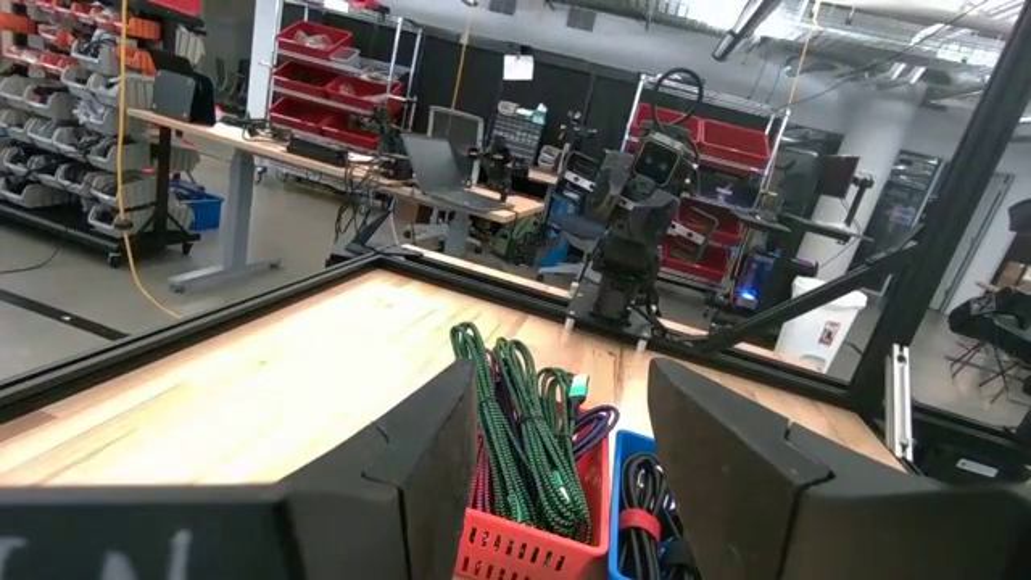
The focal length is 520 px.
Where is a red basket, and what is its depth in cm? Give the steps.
Location: (306, 26)
Edge pixels: (280, 32), (343, 46)
Span in pixels = √((343 - 280)² + (46 - 32)²) = 65 px
Physical span ≈ 59.9 cm
Distance from the camera = focal length · physical span / span in pixels = 520 · 59.9 / 65 = 479.2 cm
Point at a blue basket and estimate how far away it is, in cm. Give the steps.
Location: (205, 202)
Edge pixels: (192, 231), (198, 186)
Span in pixels = √((198 - 192)² + (231 - 186)²) = 45 px
Physical span ≈ 28.5 cm
Distance from the camera = focal length · physical span / span in pixels = 520 · 28.5 / 45 = 329.3 cm
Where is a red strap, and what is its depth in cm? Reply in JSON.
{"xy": [635, 517], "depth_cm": 30.7}
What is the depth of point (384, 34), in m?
4.826
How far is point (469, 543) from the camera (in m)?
0.280
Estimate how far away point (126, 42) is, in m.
2.186
